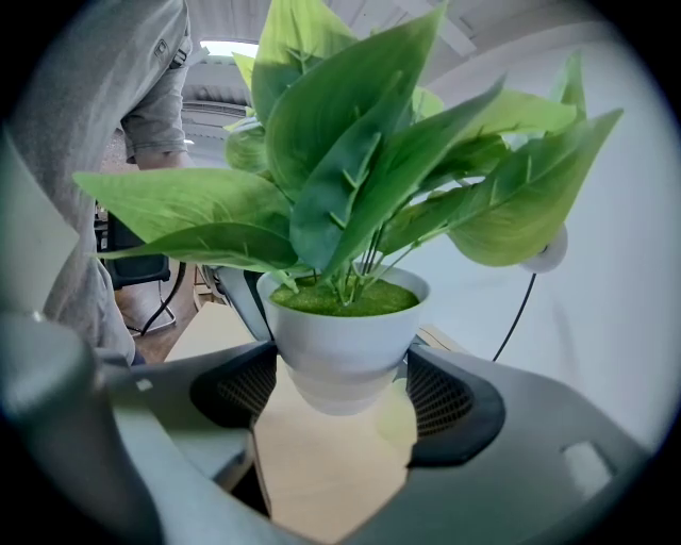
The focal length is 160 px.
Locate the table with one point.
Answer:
(318,467)

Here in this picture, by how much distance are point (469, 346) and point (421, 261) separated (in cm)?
54.0

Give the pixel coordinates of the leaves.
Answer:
(351,182)

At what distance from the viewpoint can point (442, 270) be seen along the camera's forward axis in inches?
30.98

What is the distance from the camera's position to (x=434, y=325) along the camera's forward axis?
75.8 centimetres

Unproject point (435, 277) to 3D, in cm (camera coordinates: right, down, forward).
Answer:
(52.0, 4.6, 81.7)

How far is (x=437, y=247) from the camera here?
83.4 centimetres

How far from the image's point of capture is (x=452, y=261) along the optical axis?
29.06 inches

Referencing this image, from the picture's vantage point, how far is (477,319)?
56.3 cm

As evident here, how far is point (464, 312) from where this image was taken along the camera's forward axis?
0.628 m

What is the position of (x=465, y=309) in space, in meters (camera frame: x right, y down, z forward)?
(0.572, 0.186, 0.626)

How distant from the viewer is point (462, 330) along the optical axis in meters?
0.614

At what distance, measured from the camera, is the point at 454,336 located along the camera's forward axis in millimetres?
639
